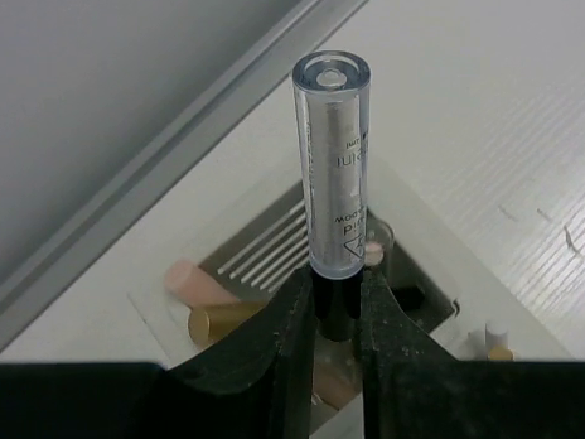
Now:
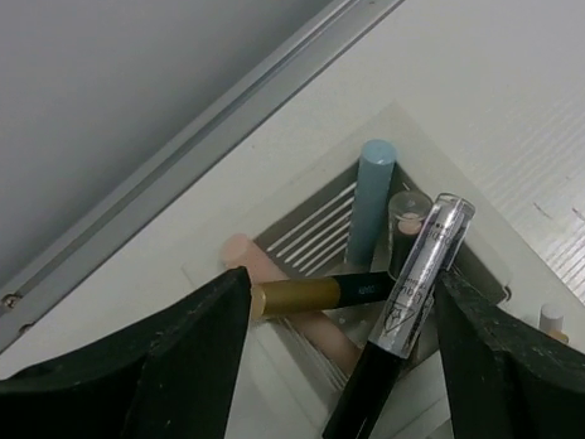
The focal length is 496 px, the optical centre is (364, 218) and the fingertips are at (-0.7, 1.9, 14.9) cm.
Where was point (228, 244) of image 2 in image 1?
[172, 270]
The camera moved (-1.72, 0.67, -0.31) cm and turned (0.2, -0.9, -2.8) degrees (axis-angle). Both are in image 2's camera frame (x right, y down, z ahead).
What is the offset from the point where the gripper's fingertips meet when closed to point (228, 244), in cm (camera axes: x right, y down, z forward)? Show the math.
Same point in image 1: (172, 270)
Lens distortion: small
Without the rotation = (172, 270) rotated by (-0.2, 0.9, 2.8) degrees = (179, 262)
Shift in x = 179 - 228 = -49 px
Pixels from centre = 179 - 364 = -185 px
Depth = (focal length * move right - pixels from centre * move ahead) / shift = (496 * (-1.72) - (-185) * (-0.31)) / (-49) = (-853.12 - 57.35) / (-49) = -910.47 / (-49) = 18.6 cm
Right of the camera = (x - centre x) * depth / focal length = (228 - 364) * 18.6 / 496 = -5.1 cm
Down from the camera = (y - centre y) * depth / focal length = (244 - 218) * 18.6 / 496 = 1.0 cm
Offset = (right, down, depth) - fingertips = (-5.1, 1.0, 18.6) - (-0.7, 1.9, 14.9) = (-4.4, -0.9, 3.7) cm
Between the fingers? no
